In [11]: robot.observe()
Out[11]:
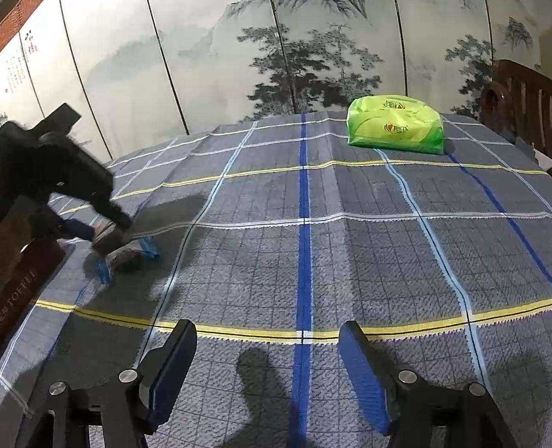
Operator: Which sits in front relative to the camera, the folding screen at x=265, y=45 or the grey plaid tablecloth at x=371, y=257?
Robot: It looks like the grey plaid tablecloth is nearer.
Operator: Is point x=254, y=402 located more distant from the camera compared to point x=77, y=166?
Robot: No.
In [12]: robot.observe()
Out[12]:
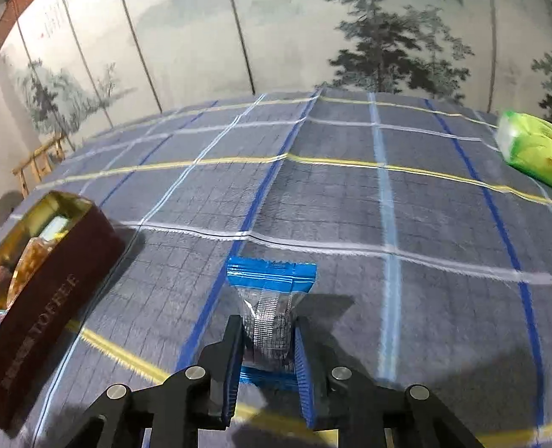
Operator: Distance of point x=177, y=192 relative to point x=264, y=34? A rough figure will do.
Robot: Approximately 0.88 m.
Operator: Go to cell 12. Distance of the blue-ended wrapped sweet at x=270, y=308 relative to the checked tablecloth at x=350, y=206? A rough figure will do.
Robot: About 0.12 m.
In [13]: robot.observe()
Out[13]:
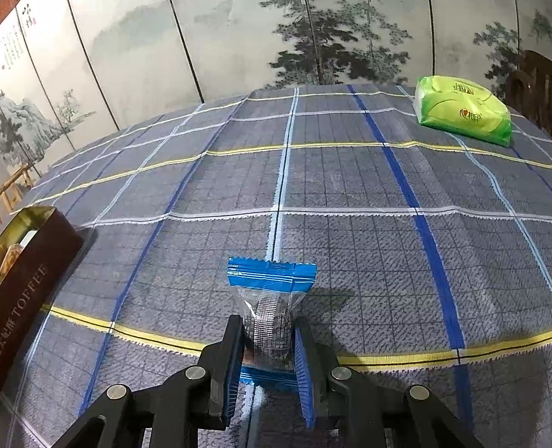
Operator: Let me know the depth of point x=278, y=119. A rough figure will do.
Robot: 0.35 m, roughly.
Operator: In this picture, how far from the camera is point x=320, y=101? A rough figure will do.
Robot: Depth: 0.39 m.
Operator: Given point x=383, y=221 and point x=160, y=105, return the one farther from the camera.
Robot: Point x=160, y=105 sits farther back.
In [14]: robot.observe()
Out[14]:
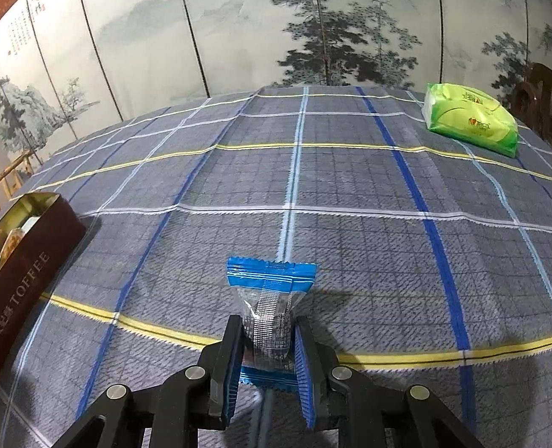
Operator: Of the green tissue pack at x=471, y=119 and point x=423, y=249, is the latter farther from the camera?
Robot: No.
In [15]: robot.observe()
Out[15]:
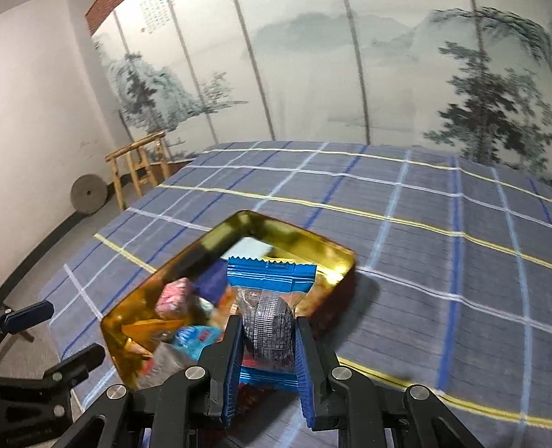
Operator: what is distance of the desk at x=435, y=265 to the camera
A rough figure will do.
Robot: Maybe 0.26 m.
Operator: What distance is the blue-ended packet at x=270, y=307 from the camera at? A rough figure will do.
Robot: Its depth is about 0.11 m.
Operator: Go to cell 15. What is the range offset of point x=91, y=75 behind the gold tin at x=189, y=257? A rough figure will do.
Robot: 1.84 m farther.
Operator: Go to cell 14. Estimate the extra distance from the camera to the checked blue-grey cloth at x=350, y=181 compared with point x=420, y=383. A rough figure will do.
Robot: Close to 0.12 m.
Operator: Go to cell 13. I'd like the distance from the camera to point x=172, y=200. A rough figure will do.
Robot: Its depth is about 0.24 m.
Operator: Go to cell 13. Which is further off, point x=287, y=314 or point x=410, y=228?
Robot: Point x=410, y=228 is the farther one.
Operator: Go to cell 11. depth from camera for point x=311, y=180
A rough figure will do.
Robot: Point x=311, y=180 sits about 0.28 m away.
